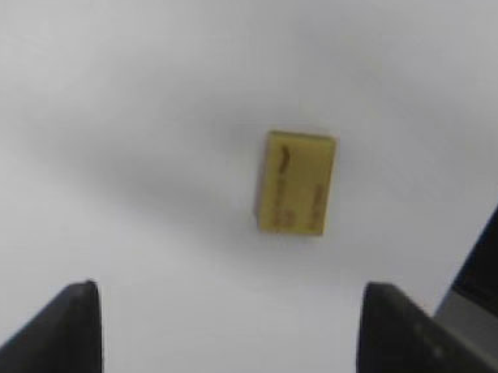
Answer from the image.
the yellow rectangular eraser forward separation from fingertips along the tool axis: 0.086 metres
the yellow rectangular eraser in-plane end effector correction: 0.022 metres right; 0.004 metres up
